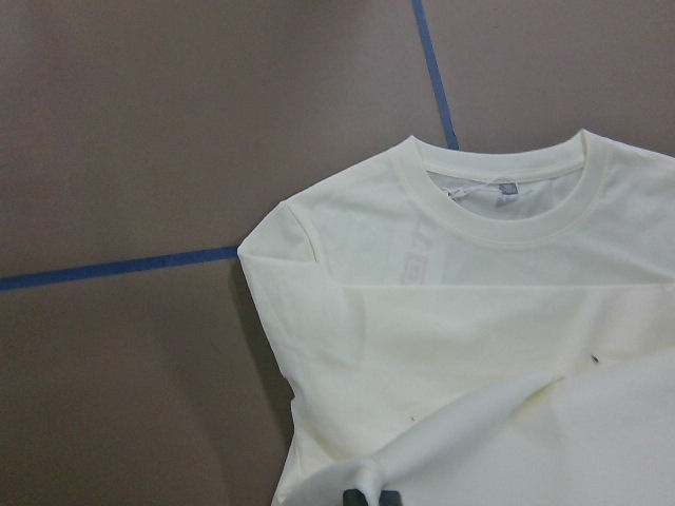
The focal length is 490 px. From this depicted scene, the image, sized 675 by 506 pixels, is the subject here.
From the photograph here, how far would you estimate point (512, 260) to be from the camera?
1.376 feet

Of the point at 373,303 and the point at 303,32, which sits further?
the point at 303,32

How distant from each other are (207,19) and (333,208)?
214 mm

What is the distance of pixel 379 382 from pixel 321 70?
0.922ft

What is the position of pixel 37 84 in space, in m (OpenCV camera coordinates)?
(-0.258, -0.147, 0.419)

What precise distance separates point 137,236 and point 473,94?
32.6 centimetres

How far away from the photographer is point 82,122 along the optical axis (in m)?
0.41

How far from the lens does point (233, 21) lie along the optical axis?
1.483 feet

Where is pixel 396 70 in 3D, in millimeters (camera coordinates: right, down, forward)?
(54, -173, 458)

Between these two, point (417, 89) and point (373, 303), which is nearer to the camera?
point (373, 303)

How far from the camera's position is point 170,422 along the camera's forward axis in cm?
36.6

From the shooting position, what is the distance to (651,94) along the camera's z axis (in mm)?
482

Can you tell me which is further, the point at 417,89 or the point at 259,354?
the point at 417,89

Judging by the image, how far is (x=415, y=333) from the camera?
39.3 centimetres

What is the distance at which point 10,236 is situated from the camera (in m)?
0.39

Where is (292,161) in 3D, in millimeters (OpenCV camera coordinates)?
(-39, -82, 426)

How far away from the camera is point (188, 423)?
1.205ft

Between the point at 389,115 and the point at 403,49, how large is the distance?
2.83 inches

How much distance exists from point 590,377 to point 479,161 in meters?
0.20

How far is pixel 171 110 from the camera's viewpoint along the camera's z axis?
0.42 meters

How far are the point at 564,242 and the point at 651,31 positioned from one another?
0.863 feet
